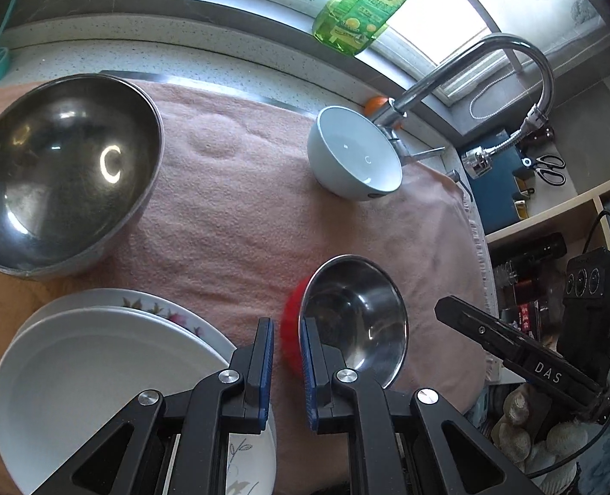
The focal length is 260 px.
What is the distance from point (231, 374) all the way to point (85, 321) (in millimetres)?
92

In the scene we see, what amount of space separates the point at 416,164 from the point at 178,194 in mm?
385

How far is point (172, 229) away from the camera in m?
0.182

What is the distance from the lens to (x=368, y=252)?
0.938 ft

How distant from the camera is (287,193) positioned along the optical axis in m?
0.251

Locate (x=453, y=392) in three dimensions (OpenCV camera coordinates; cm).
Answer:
(23.4, 21.8, 31.3)

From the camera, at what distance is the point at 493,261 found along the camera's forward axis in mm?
526

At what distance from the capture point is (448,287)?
36.6cm

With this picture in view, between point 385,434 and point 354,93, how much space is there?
0.524 meters

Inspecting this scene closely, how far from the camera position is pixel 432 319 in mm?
320

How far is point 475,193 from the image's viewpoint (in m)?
0.551

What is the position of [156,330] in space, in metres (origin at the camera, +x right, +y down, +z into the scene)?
(-0.078, 0.044, 0.118)

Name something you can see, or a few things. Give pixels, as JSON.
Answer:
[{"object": "large steel bowl", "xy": [61, 173]}]

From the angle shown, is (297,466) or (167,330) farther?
(297,466)

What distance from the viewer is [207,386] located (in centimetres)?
7.0

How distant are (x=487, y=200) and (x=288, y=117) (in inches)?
20.52

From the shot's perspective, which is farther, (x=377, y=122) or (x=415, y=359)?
(x=377, y=122)

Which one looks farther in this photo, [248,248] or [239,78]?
[239,78]
